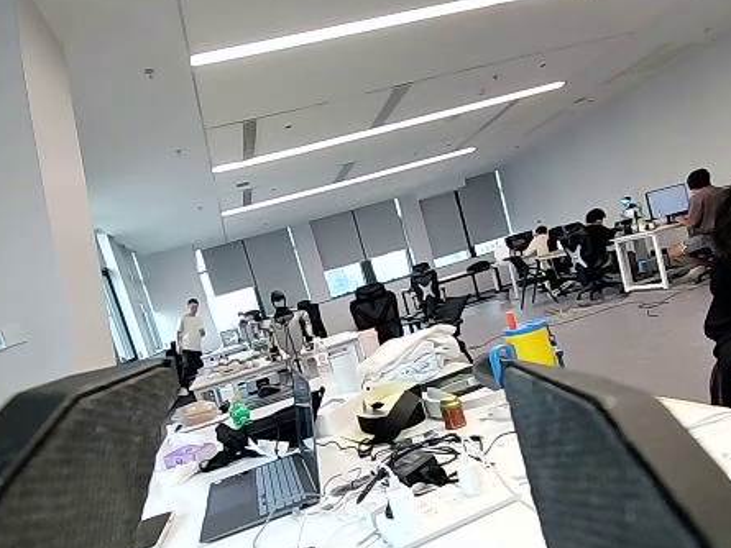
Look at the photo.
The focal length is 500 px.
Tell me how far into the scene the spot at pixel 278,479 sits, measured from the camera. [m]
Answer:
1.076 metres.
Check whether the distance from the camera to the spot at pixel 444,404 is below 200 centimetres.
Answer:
Yes.
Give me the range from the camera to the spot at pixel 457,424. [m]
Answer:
1.140 metres.
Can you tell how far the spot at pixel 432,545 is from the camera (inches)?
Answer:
26.7 inches.
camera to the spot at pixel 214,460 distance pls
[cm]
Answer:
131.5 centimetres.
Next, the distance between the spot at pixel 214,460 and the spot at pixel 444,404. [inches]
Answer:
26.2 inches.
